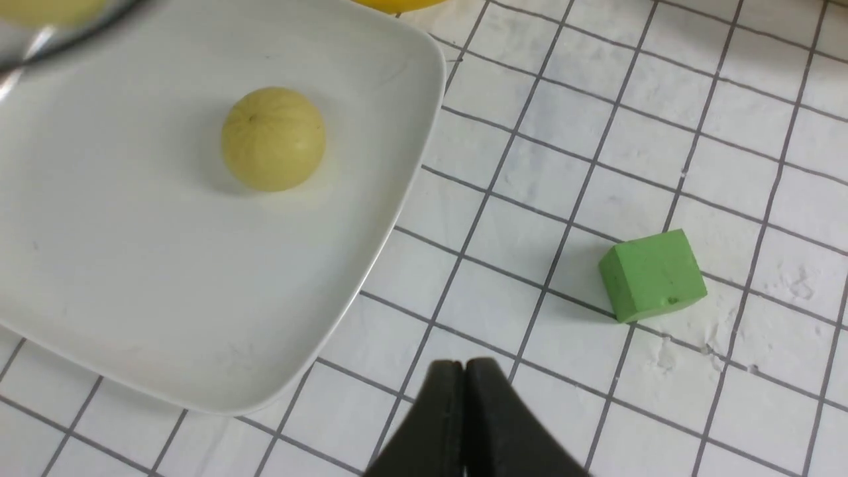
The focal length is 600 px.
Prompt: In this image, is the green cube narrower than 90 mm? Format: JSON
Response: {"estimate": true}

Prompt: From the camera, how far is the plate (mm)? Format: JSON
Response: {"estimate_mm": 321}

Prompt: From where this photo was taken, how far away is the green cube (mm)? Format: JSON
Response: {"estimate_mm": 284}

